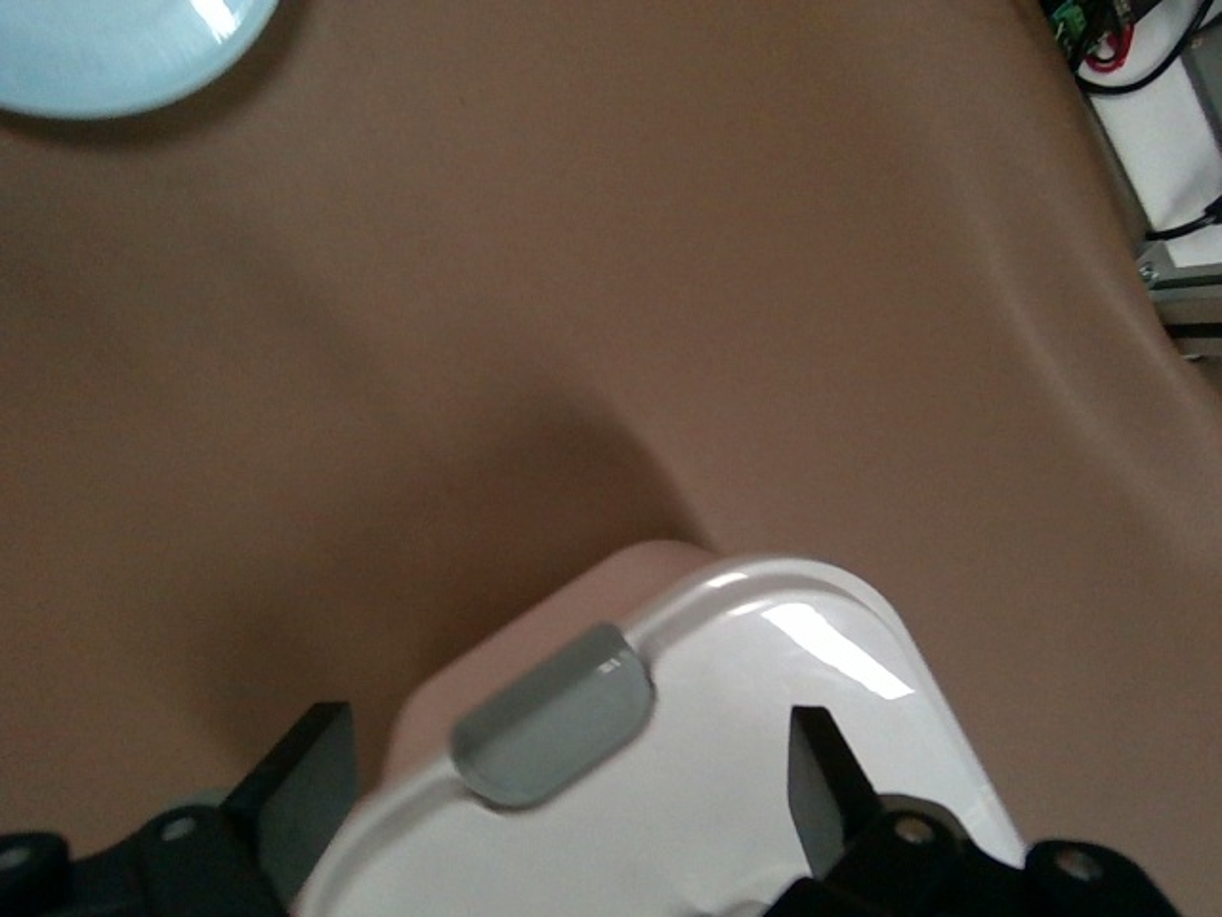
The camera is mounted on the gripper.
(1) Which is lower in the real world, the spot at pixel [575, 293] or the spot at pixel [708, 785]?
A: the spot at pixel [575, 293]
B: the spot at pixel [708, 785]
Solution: A
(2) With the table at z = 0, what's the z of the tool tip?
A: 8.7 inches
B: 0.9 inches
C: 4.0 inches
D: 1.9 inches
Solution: A
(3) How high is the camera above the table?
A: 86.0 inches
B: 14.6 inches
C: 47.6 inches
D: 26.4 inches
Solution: B
